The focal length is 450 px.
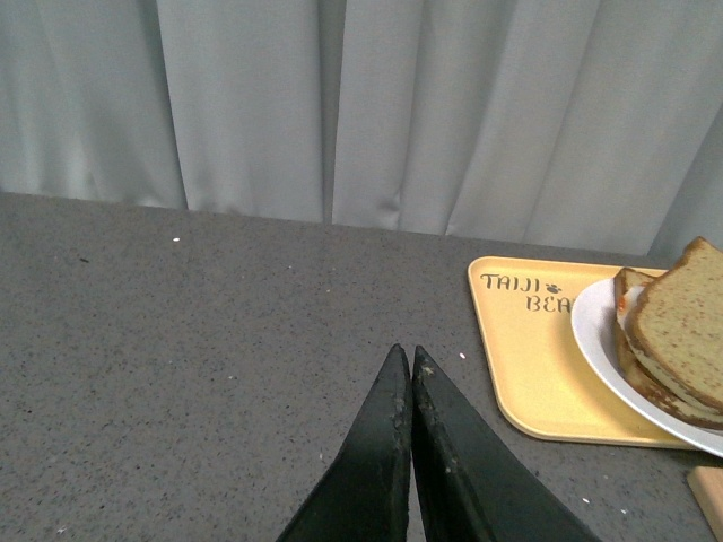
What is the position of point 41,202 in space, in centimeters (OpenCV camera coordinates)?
(-40.7, -9.5, 56.8)

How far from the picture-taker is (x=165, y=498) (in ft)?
0.933

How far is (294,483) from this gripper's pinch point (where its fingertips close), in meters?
0.233

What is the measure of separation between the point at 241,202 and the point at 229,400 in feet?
0.955

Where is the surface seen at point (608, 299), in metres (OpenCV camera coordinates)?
(0.240, 0.022, 0.436)

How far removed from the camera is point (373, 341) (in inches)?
16.19

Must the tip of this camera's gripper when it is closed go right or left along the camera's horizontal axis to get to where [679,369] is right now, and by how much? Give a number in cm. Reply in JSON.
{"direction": "right", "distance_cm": 22.9}

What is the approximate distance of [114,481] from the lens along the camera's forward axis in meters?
0.291

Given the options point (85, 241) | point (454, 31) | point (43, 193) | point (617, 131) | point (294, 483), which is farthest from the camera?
point (43, 193)

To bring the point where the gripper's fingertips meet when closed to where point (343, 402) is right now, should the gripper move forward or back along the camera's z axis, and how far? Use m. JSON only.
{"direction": "forward", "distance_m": 0.252}

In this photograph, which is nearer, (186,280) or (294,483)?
(294,483)

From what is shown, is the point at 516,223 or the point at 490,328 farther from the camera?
the point at 516,223

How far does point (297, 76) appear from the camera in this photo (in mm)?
461

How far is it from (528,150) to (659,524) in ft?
1.165

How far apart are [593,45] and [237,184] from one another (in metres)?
0.407

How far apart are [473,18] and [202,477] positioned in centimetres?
44.9

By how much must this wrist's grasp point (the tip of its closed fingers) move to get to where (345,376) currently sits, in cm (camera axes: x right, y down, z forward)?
(-2.2, 6.1, 27.4)

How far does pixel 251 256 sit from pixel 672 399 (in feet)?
1.352

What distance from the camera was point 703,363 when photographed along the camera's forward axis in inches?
13.23

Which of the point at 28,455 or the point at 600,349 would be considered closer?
the point at 28,455

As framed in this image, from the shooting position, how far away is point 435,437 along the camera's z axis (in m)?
0.073

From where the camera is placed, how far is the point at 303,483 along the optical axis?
29.8 cm

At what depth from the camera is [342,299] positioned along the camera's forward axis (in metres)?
0.456

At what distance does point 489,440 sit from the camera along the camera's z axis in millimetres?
69

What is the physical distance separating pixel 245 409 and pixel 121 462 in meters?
0.088

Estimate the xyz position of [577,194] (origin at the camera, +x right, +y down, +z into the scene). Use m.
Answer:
(0.252, -0.096, 0.521)

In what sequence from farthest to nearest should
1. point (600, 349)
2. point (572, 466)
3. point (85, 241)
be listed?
point (85, 241), point (600, 349), point (572, 466)
